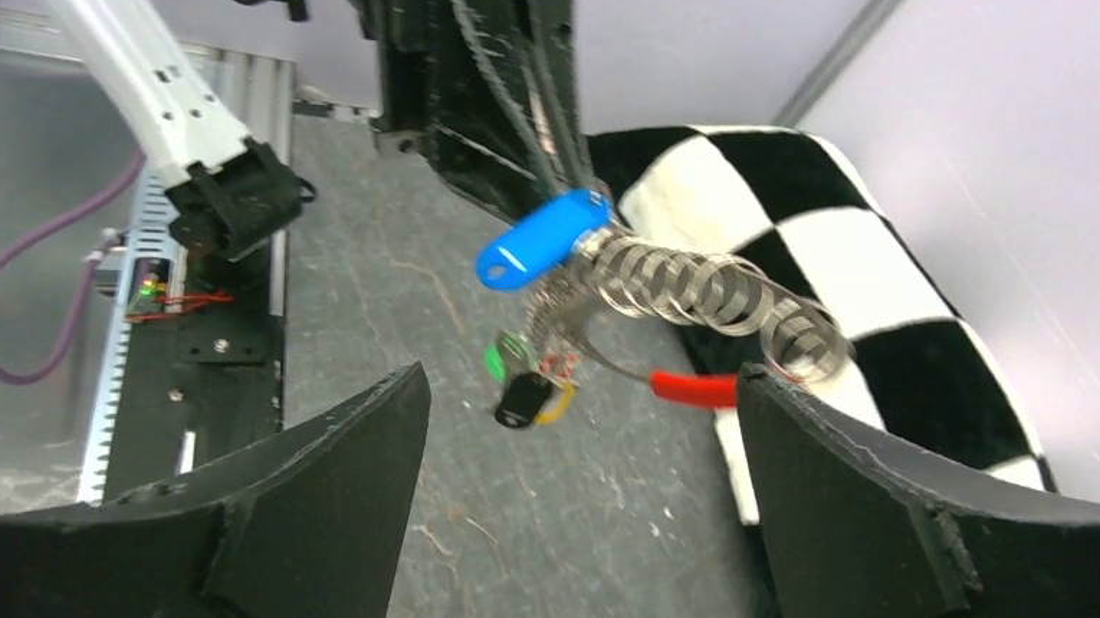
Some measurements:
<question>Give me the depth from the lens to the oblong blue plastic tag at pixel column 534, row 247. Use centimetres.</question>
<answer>Close to 18.9 centimetres.</answer>
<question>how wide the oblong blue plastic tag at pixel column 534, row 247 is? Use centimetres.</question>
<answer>Approximately 1.8 centimetres.</answer>
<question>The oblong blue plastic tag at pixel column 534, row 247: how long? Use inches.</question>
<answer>About 1.9 inches, I think.</answer>
